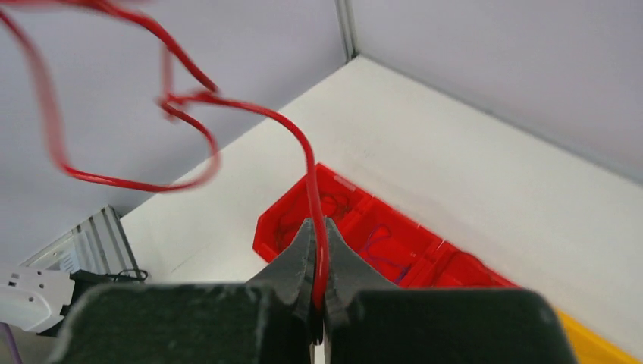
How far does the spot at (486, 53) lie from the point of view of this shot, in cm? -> It's roughly 58.6 cm from the lens.
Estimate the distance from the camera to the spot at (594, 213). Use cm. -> 48.4 cm or so.
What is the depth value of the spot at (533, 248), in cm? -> Roughly 47.4 cm from the viewpoint.
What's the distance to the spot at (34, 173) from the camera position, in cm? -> That's 61.8 cm.
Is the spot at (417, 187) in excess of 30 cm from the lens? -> Yep.
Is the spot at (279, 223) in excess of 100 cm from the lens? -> Nope.
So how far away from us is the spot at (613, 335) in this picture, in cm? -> Approximately 39.1 cm.
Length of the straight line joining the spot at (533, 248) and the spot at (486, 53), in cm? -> Looks like 35.1 cm.
